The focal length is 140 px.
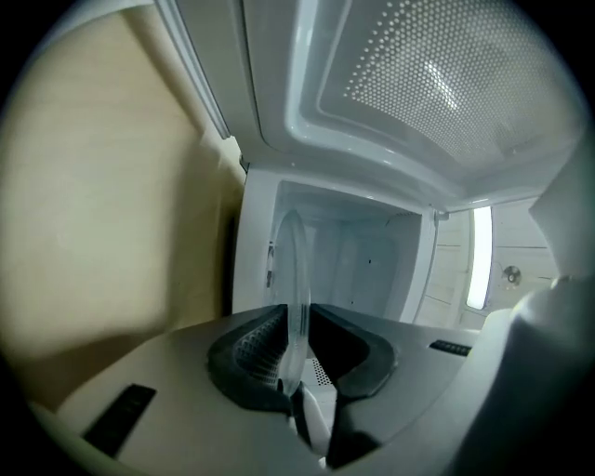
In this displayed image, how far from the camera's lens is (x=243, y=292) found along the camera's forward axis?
0.14m

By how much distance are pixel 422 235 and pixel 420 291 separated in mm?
81

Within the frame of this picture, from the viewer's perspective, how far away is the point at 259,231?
13.3 cm

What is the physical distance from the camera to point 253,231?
0.13 m

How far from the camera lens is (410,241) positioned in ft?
0.56

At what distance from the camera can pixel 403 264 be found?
17.9 cm

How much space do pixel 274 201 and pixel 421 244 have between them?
0.20 m

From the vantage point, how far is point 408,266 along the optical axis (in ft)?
0.56

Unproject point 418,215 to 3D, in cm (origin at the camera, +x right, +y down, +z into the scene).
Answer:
(17.2, -3.2, 16.0)

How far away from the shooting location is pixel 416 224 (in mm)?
163

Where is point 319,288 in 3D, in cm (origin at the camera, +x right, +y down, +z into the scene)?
(6.8, 15.0, 40.0)

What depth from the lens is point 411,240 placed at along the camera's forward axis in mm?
170
